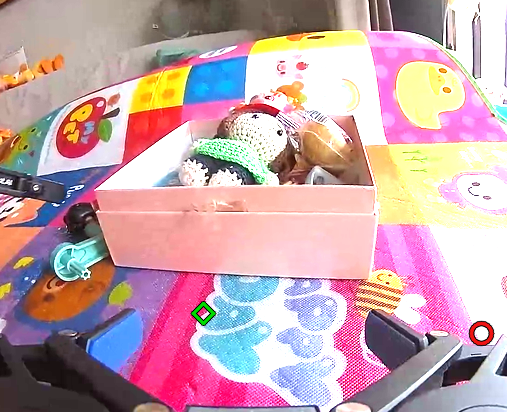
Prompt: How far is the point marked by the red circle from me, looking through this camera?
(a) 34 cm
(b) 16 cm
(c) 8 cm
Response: b

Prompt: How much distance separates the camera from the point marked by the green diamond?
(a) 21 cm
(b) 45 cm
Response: a

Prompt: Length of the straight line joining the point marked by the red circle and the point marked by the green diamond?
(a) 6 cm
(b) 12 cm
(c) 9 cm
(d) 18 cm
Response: d

